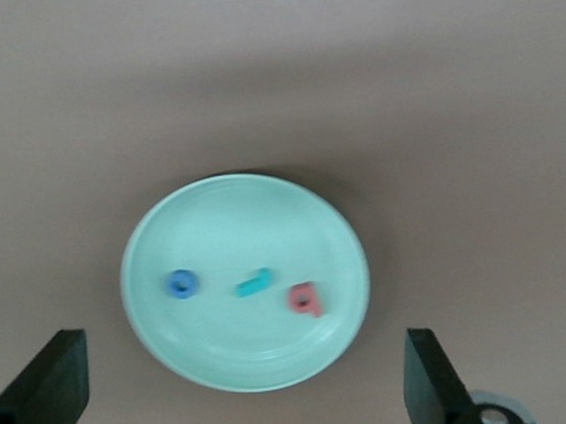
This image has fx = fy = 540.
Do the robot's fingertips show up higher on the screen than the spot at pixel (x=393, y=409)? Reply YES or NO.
YES
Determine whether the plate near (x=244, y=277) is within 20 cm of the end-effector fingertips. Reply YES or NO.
NO
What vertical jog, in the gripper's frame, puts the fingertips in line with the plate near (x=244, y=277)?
8.2 cm down
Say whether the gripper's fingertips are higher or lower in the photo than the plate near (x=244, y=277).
lower
